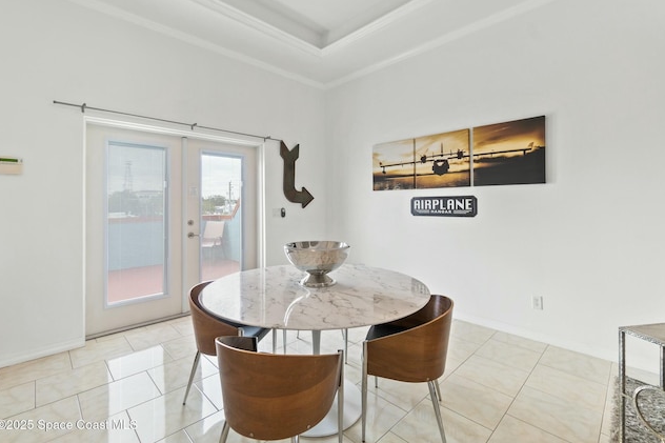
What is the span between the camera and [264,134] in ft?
13.0

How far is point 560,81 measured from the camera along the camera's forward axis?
2627mm

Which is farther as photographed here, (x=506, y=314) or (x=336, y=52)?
(x=336, y=52)

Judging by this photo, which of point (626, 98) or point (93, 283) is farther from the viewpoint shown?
point (93, 283)

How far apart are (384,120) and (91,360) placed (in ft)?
12.5

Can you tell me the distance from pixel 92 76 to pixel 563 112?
4.08 meters

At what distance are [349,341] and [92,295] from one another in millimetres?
2435

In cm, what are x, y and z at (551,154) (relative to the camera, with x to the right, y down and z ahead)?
(189, -58, 268)

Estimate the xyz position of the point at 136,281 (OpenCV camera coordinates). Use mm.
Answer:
(-1991, 609, 3139)

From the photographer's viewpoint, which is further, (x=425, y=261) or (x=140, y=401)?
(x=425, y=261)

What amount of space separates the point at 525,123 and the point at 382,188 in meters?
1.66

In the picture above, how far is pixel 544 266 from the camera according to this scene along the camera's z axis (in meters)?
2.76

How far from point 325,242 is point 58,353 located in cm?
245

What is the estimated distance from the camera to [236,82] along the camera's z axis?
367 centimetres

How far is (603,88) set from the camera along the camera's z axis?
7.97ft

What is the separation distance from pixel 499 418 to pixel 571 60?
2784 millimetres

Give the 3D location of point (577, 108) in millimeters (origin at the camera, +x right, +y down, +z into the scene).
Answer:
(2009, -924, 2548)

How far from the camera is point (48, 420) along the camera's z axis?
70.1 inches

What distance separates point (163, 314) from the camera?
3307mm

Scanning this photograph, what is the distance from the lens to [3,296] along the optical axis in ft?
7.82

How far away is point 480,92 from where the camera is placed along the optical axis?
3.09 meters

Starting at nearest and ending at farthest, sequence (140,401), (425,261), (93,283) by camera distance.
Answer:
1. (140,401)
2. (93,283)
3. (425,261)

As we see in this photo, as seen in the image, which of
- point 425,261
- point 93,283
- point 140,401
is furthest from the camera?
point 425,261
